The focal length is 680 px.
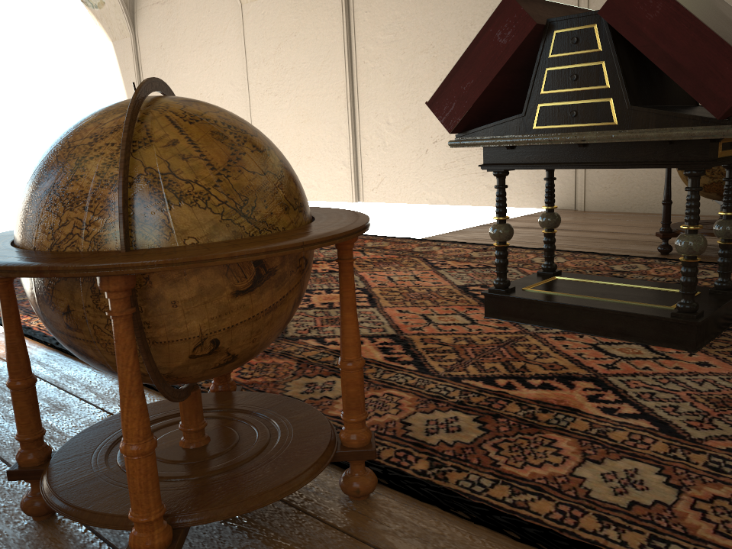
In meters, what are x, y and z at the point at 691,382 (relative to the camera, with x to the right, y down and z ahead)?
(1.54, 0.51, 3.20)

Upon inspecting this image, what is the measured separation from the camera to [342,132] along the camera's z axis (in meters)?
13.3

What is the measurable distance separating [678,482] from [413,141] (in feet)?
34.2

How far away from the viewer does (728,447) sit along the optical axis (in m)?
2.54

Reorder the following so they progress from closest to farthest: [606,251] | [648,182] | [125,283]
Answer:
1. [125,283]
2. [606,251]
3. [648,182]

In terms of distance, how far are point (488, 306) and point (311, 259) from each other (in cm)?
253

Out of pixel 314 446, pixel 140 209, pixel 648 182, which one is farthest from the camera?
pixel 648 182

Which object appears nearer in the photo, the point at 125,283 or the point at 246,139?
the point at 125,283

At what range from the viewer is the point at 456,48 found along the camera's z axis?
11.3 m

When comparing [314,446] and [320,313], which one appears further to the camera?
[320,313]

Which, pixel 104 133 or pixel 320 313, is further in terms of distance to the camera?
pixel 320 313

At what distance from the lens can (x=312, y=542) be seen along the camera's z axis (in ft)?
6.91

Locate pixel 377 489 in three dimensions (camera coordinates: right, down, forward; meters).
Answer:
(0.04, 0.77, 2.40)

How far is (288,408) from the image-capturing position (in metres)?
2.57

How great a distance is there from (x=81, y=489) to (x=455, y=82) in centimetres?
307

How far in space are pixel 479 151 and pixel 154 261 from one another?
10.3m

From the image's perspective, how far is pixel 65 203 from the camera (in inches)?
69.4

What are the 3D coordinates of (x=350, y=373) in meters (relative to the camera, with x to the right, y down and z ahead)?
(-0.05, 0.33, 2.25)

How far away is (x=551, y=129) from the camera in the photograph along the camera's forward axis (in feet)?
12.5

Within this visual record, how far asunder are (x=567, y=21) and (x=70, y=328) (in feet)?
9.86

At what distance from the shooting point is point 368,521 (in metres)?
2.21

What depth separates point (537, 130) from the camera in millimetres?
3877

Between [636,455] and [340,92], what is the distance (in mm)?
11521
